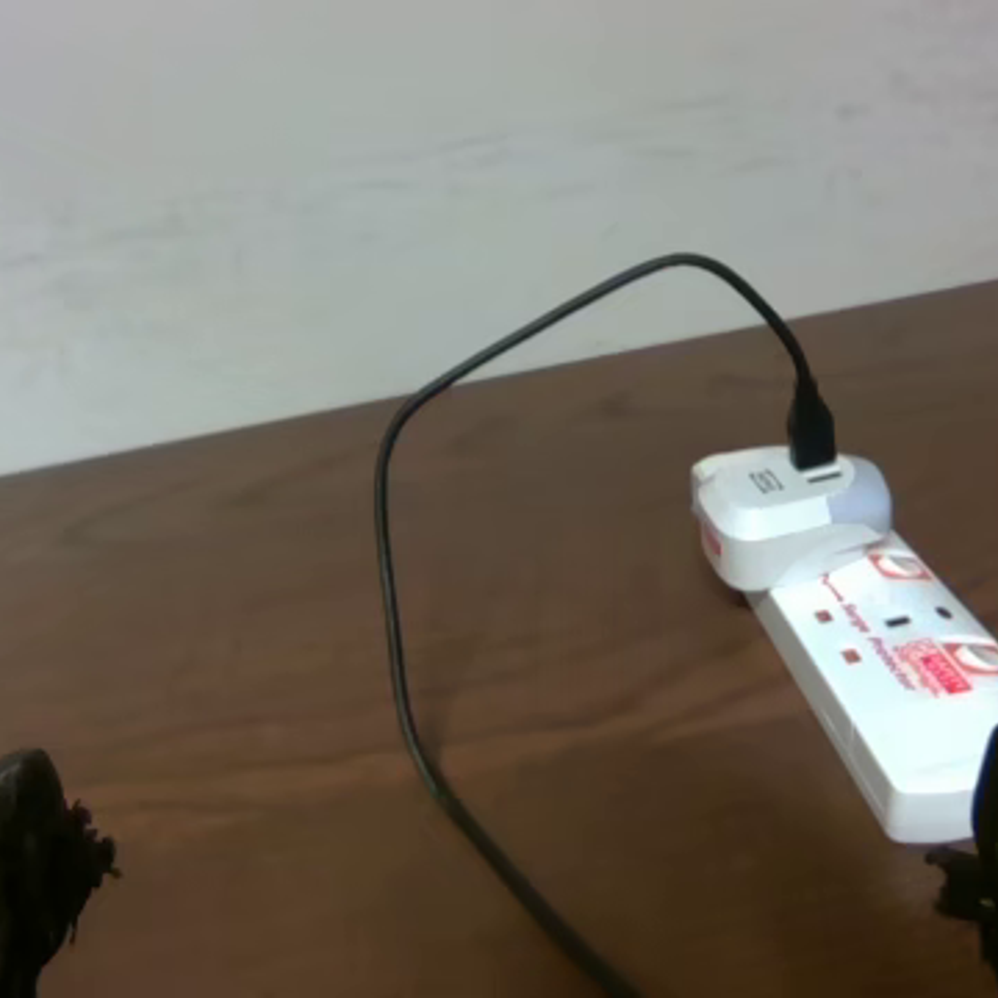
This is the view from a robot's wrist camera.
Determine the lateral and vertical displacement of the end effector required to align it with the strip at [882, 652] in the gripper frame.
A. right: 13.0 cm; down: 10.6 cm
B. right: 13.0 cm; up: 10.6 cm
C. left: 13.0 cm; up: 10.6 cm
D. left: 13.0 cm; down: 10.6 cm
A. right: 13.0 cm; down: 10.6 cm
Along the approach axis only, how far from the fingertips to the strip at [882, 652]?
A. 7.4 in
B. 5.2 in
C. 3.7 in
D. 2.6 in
A. 7.4 in
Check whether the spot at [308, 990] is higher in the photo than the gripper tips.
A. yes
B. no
B. no
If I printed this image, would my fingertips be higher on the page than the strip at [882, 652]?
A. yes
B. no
B. no
